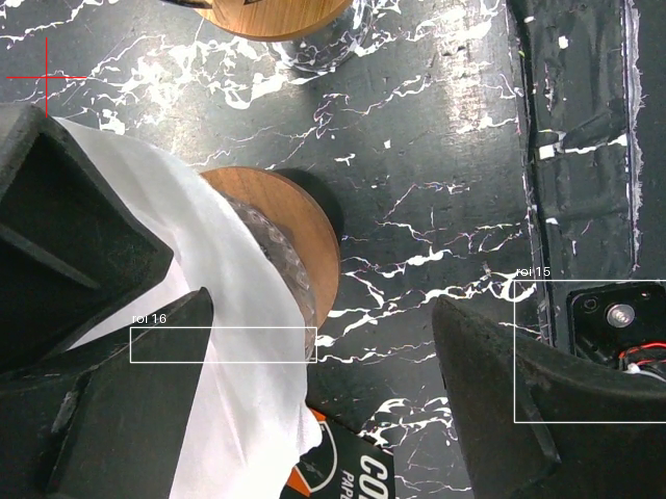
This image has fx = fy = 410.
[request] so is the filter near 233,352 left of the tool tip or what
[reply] Yes
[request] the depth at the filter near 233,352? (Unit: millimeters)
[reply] 150mm
